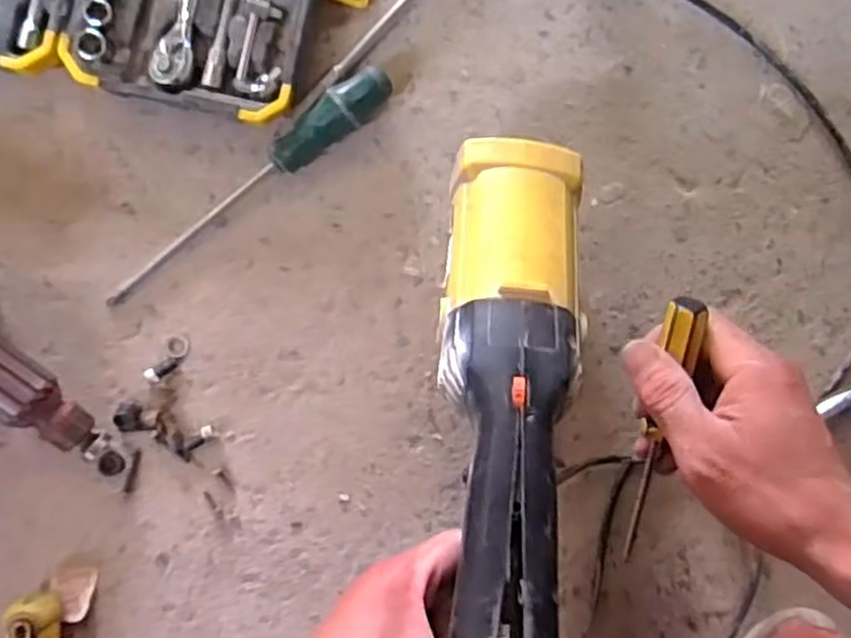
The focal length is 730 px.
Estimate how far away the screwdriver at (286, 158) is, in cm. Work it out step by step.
Opposite edges: (112, 296), (393, 89)
Actual size across the view ≈ 23.7 cm
Apparent size = √((393 − 112)² + (296 − 89)²) = 349 px
Depth = focal length × actual size ÷ apparent size = 730 × 23.7 ÷ 349 = 49.6 cm
